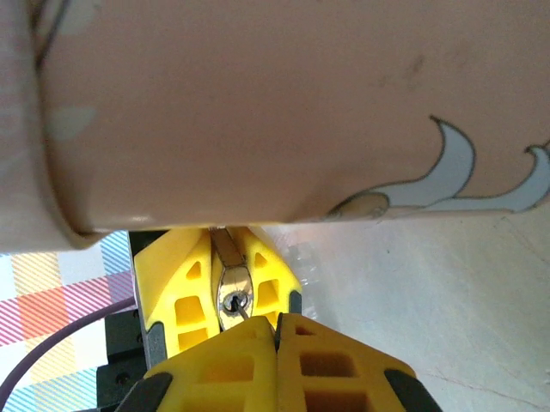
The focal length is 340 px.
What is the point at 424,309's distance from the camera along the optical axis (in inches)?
6.27

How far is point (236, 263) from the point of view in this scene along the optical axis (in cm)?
12.0

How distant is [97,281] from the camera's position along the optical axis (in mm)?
701

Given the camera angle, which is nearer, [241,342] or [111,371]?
[241,342]

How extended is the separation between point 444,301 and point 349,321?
14.1cm

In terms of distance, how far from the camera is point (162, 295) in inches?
4.66

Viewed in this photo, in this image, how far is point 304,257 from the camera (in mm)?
378

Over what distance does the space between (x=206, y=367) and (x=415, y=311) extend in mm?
133

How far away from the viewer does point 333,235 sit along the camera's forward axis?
26.4cm

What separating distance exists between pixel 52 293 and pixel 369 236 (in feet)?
2.36

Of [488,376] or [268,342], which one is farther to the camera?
[488,376]

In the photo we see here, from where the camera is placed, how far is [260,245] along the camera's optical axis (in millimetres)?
129

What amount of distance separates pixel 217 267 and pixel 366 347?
63mm

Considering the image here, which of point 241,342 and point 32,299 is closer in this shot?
point 241,342

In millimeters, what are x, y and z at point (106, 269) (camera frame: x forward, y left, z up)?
(707, 347, -132)

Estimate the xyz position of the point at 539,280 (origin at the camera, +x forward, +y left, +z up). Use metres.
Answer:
(0.097, -0.078, -0.021)

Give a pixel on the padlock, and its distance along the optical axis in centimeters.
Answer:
(229,293), 12.3 centimeters

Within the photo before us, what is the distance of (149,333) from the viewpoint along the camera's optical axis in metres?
0.12

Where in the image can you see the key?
[244,314]
